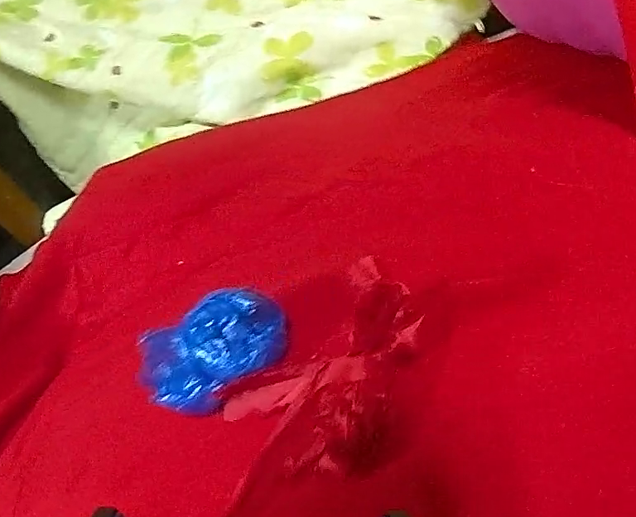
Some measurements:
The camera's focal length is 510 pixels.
est. distance the red foil wrapper at column 342, row 394 to the crumpled blue plastic wad at column 214, row 349 = 10cm
farther from camera (the red foil wrapper at column 342, row 394 vs the crumpled blue plastic wad at column 214, row 349) = the crumpled blue plastic wad
lens-to-point column 58, row 35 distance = 80cm
point column 566, row 273 camera range = 26cm
